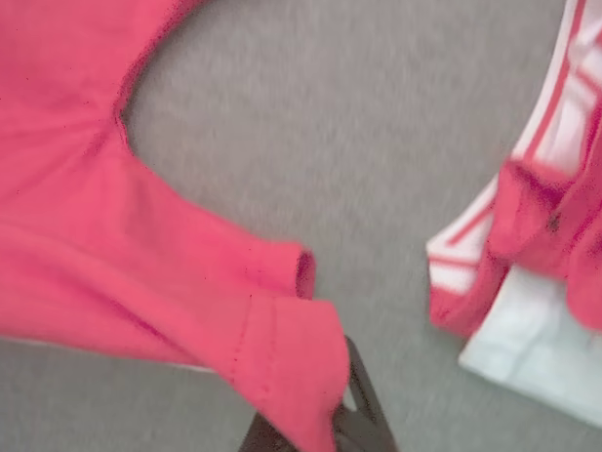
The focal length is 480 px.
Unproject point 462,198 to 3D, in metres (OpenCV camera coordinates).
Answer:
(0.065, -0.011, 0.196)

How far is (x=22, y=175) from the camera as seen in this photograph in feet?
0.635

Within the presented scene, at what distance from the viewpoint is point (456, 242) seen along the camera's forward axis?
0.624 feet

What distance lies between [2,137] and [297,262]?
0.420ft

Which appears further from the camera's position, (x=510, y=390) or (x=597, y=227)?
(x=510, y=390)

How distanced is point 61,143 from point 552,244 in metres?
0.186

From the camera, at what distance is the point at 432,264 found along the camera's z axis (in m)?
0.190

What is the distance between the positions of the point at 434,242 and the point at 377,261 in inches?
0.95

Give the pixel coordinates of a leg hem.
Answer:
(287, 372)

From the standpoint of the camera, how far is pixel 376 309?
0.635ft

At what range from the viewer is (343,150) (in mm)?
202

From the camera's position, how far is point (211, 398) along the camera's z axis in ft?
0.646

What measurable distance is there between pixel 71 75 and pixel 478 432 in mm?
217

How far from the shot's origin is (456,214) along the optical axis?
0.642ft

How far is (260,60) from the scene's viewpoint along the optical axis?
0.209 meters

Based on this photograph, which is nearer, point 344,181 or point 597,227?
point 597,227

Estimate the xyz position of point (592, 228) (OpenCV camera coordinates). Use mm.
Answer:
(99, 1, 163)
